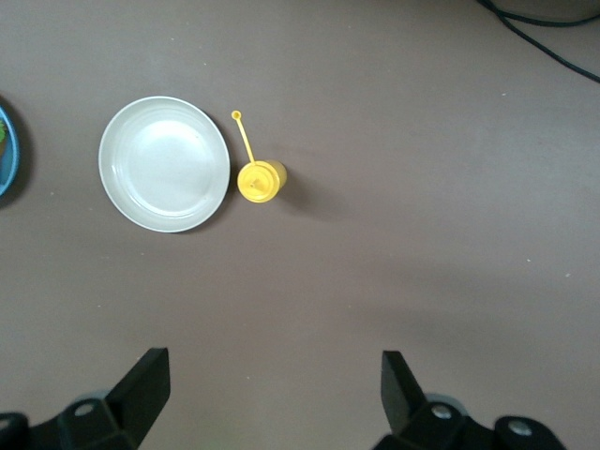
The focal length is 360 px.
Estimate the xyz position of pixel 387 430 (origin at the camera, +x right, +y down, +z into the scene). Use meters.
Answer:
(0.146, 0.350, 0.617)

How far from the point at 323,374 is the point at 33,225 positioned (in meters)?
0.54

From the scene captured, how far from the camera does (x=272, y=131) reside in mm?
540

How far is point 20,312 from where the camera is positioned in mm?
618

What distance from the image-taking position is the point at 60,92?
54.9 centimetres

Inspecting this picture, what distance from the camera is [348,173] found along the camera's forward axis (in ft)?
1.78

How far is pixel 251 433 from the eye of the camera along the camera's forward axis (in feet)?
2.08

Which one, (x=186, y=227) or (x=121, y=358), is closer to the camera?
(x=186, y=227)

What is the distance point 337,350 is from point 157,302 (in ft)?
1.01

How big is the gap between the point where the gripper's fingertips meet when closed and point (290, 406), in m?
0.52

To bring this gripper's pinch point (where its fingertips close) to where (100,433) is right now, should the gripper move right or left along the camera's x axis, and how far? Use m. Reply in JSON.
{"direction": "left", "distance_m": 0.043}

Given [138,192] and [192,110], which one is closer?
[192,110]

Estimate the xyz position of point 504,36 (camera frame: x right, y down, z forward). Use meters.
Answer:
(0.282, -0.266, 0.501)

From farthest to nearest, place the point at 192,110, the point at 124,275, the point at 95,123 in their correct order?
the point at 124,275 → the point at 95,123 → the point at 192,110

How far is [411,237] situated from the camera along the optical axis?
0.56 metres

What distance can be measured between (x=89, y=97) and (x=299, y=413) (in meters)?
0.61

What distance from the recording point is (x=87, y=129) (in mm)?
557

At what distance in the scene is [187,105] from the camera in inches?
20.33

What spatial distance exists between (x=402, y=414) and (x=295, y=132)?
46.8cm

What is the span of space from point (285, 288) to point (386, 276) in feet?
0.53

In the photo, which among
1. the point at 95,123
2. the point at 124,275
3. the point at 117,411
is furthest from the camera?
the point at 124,275

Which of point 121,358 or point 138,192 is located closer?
point 138,192

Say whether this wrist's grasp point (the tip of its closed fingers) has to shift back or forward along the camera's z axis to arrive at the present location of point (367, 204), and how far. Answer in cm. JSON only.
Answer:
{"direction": "forward", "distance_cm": 38.6}

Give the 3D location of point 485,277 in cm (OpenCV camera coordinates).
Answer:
(28.4, 7.8, 56.0)

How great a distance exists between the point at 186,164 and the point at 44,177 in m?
0.24

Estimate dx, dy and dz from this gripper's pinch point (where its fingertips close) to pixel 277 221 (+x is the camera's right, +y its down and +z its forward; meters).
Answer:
(-0.027, -0.067, 0.399)

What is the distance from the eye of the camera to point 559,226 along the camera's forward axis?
0.54 metres
